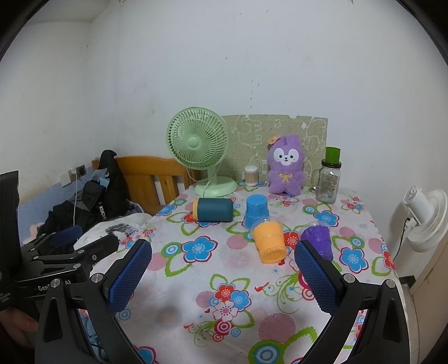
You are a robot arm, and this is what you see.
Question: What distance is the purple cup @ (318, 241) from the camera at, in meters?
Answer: roughly 0.295 m

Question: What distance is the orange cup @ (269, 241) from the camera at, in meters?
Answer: roughly 0.323 m

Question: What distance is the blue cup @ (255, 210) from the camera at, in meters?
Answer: roughly 0.414 m

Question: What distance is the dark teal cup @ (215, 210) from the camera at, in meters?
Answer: roughly 0.474 m

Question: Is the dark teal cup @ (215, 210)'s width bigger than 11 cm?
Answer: no

